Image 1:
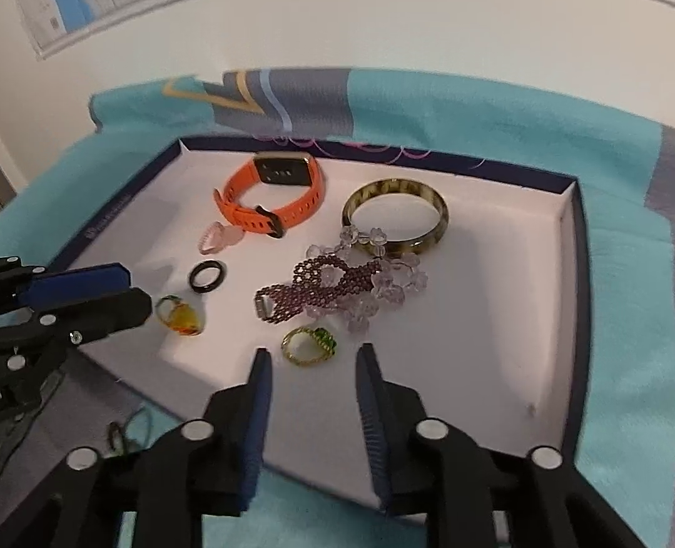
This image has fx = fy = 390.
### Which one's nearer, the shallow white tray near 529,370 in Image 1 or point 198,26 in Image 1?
The shallow white tray near 529,370 in Image 1, it seems.

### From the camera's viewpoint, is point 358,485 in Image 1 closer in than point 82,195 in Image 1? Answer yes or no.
yes

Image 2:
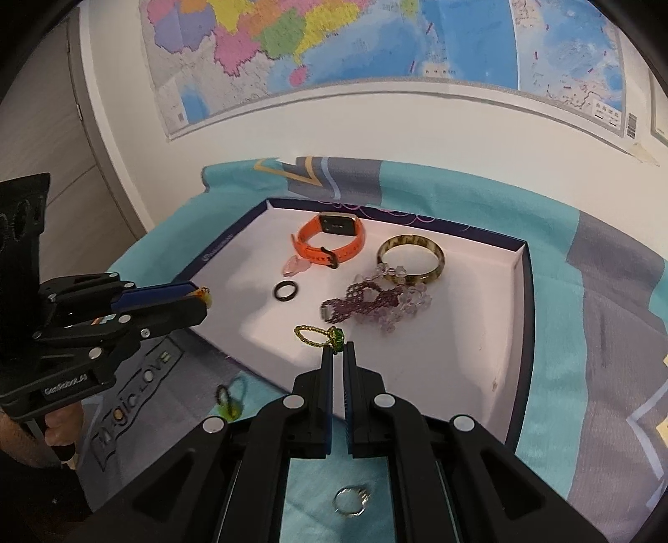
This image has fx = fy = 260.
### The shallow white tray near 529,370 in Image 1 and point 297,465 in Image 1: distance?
Estimated: 4.2 inches.

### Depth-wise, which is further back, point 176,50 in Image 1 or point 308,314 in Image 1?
Looks like point 176,50 in Image 1.

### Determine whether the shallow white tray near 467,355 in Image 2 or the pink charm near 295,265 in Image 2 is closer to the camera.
The shallow white tray, it seems.

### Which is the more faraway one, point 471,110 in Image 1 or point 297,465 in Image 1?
Point 471,110 in Image 1 is the farther one.

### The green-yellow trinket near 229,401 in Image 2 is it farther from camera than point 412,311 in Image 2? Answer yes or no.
no

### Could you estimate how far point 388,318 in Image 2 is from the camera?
Depth: 7.0 inches.

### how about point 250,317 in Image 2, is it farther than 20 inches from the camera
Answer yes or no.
no

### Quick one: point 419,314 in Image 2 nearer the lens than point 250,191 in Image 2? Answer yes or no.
yes

